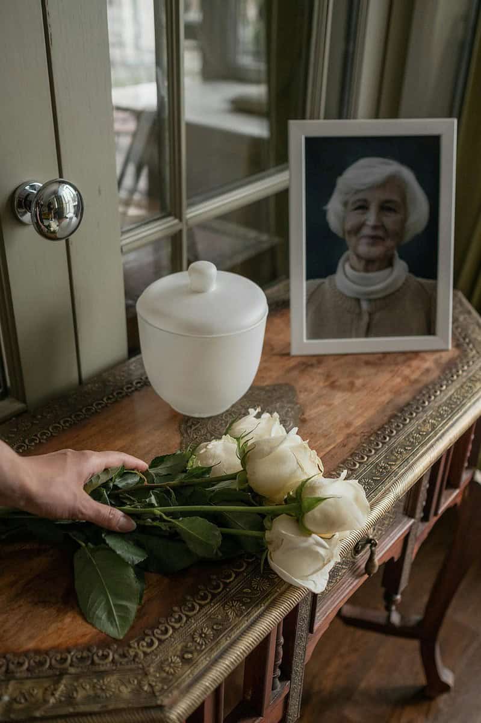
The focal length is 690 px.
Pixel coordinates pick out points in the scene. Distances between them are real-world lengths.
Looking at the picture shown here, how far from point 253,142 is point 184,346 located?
55 centimetres

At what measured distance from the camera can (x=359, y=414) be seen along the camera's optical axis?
95 cm

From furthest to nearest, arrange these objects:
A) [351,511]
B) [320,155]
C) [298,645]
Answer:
[320,155] > [298,645] > [351,511]

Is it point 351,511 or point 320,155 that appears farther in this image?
point 320,155

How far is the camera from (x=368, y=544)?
2.91ft

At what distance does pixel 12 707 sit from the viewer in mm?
566

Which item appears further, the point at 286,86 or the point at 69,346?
the point at 286,86

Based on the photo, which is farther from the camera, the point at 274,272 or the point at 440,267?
the point at 274,272

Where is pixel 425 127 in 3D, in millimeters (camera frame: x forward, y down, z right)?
(1044, -353, 279)

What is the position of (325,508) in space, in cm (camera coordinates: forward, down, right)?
(62, 13, 8)

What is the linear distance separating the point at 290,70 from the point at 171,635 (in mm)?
976

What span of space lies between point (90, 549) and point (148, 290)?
0.35 metres

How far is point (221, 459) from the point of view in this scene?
74cm

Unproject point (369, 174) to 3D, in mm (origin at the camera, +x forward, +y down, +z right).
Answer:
(1041, -281, 195)

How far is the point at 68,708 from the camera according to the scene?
57 centimetres

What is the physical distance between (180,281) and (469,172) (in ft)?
2.44

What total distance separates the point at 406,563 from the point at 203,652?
0.64m

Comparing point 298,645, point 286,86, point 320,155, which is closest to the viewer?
point 298,645

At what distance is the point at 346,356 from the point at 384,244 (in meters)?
0.18

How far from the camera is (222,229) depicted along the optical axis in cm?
120

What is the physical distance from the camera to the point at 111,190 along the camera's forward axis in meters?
0.90

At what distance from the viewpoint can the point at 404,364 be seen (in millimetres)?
1075

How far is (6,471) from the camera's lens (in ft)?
2.00
